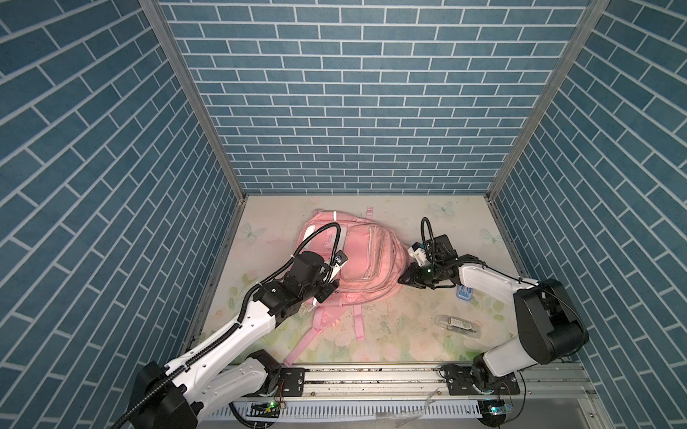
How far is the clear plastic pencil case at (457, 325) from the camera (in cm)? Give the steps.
Edge pixels: (434, 319), (480, 331)
Physical size ≈ 14.6 cm
Size in pixels = sqrt((480 - 434)^2 + (331 - 319)^2) = 48 px
Focal length ≈ 260 px
Distance from the camera = focal length * physical size / size in pixels = 260 * 14.6 / 48 = 79.1 cm
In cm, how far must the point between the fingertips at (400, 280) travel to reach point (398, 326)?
14.5
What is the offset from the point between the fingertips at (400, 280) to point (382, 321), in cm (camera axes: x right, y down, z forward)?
-6.5, 12.7, -2.8
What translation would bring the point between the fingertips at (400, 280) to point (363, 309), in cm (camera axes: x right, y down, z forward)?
-12.8, 9.4, -0.6
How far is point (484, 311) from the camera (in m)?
0.899
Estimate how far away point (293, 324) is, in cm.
86.6
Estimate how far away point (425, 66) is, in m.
0.839
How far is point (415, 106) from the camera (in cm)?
94.2
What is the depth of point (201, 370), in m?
0.423
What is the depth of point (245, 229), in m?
1.114
